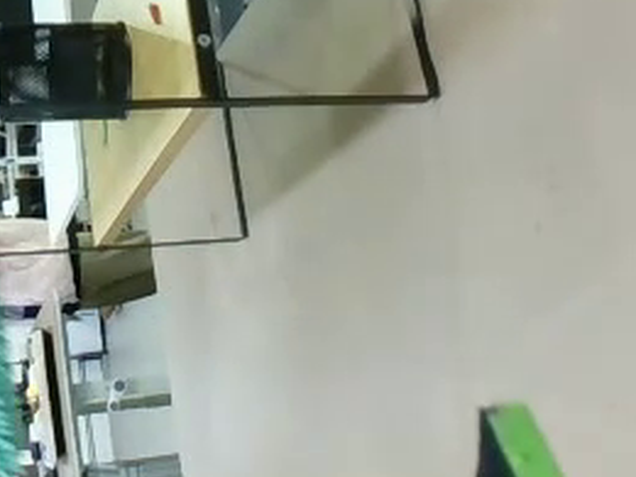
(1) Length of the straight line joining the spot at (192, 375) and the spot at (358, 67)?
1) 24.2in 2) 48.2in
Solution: 1)
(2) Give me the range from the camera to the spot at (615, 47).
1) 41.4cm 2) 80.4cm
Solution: 1)
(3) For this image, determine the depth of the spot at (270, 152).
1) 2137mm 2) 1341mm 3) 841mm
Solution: 3)
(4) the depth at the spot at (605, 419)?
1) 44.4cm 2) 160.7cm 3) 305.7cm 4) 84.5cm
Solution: 1)
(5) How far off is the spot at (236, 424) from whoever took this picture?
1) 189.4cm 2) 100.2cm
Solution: 2)
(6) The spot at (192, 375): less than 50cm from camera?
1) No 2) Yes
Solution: 1)
